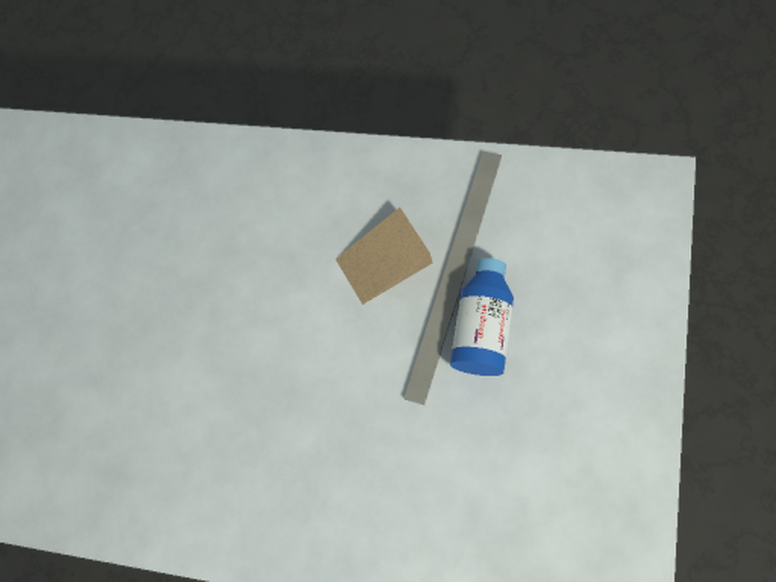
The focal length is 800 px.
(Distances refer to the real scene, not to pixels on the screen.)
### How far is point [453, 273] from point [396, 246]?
0.07 metres

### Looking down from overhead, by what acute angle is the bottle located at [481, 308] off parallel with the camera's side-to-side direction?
80°

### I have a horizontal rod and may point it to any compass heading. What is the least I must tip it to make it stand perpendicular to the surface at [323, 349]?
90°

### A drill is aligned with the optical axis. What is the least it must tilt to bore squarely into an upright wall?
69°

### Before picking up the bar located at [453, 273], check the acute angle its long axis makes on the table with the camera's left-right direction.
72°

